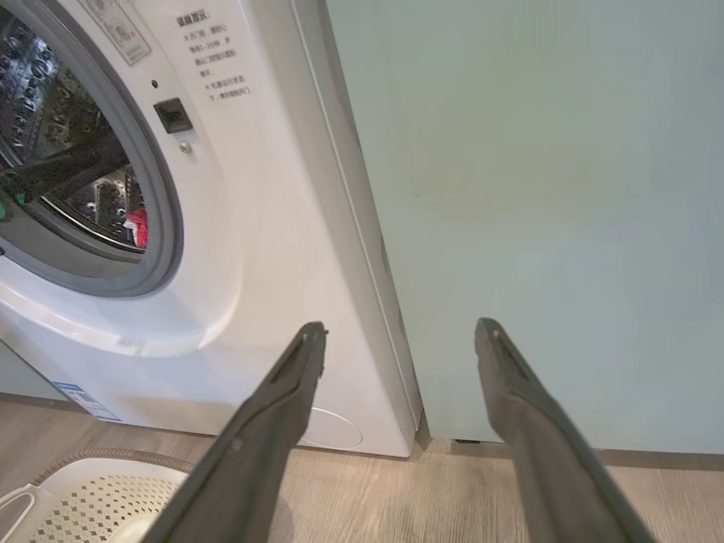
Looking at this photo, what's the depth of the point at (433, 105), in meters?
Approximately 0.214 m
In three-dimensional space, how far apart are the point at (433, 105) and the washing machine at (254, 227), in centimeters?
Approximately 16.7 cm
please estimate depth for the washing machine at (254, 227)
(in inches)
Approximately 11.9 in
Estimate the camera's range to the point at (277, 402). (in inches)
Approximately 3.0 in
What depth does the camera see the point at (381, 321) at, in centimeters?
Approximately 36.1 cm
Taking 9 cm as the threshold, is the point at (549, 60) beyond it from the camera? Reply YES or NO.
YES
